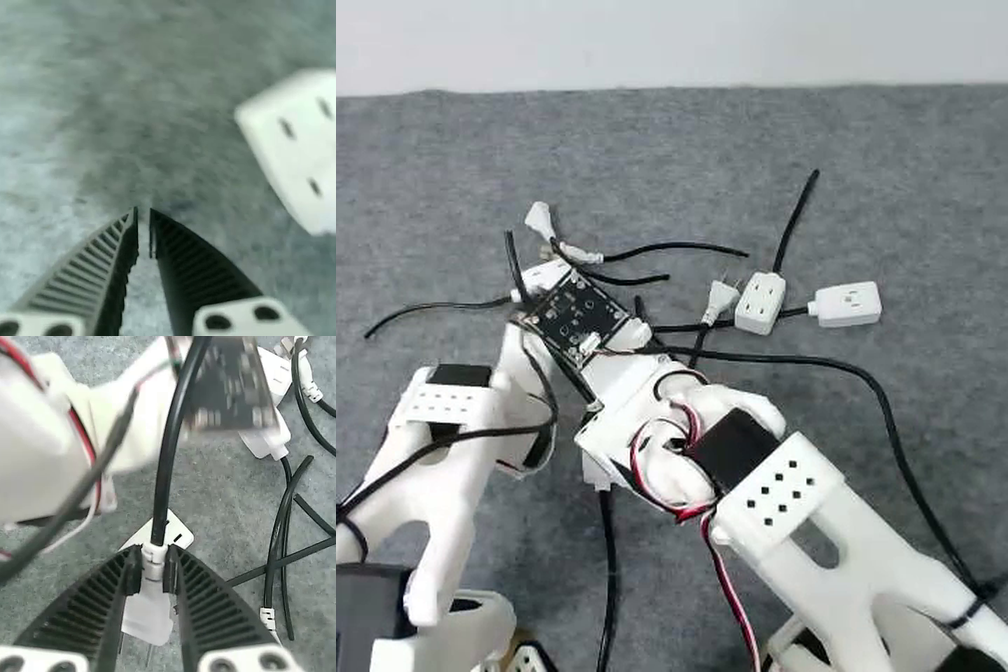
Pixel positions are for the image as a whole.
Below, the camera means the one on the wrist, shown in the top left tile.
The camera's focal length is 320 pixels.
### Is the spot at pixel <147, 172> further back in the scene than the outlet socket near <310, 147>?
yes

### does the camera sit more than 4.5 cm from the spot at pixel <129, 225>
yes

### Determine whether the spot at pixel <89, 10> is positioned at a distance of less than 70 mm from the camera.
no

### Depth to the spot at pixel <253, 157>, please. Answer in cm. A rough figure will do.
12 cm

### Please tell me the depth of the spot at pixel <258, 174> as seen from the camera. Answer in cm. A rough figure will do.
12 cm

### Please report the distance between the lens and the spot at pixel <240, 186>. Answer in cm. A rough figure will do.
12 cm

